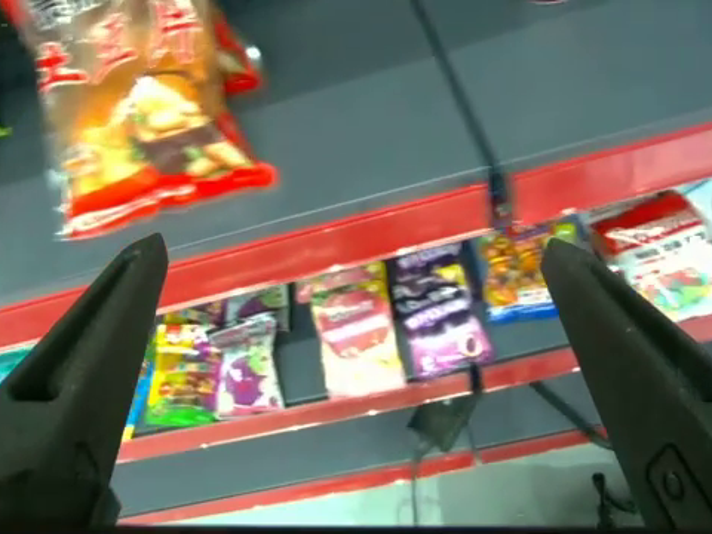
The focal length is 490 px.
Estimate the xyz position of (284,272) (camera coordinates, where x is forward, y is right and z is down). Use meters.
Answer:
(0.360, -0.054, 0.004)

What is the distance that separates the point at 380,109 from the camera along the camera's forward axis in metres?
0.40

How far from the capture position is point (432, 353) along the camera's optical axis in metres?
0.70

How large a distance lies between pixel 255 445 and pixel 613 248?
2.680ft

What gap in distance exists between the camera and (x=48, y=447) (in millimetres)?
66

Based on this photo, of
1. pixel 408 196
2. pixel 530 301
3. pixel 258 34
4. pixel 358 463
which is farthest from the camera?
pixel 358 463

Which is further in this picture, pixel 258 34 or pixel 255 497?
pixel 255 497

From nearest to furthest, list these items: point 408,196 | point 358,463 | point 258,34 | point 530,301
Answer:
point 408,196 < point 258,34 < point 530,301 < point 358,463

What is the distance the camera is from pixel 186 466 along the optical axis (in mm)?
1085

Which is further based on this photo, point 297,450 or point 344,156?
point 297,450

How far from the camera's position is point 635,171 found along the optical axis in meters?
0.34

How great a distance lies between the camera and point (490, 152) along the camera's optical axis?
350 millimetres

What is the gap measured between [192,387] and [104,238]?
41.9cm

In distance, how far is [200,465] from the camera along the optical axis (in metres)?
1.08

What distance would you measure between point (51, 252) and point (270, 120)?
0.705 feet

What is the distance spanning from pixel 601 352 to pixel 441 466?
1.02 m

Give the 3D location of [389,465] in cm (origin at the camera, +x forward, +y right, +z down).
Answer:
(101.6, 6.8, 41.7)

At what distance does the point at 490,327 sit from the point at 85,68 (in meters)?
0.58

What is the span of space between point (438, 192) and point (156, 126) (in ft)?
0.69

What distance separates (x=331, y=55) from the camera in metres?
0.45

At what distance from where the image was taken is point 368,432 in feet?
3.44

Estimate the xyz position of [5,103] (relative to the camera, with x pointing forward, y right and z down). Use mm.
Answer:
(520, -397, -186)

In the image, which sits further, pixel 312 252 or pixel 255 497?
pixel 255 497
